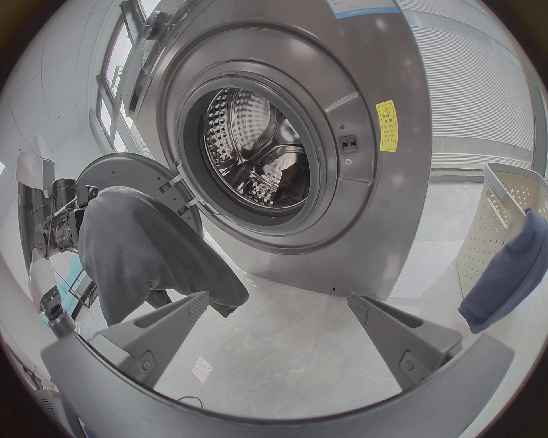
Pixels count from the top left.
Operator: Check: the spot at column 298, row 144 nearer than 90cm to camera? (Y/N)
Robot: Y
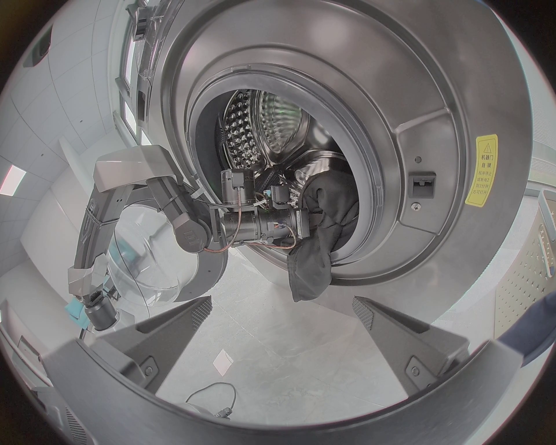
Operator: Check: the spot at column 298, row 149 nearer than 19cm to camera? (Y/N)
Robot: N
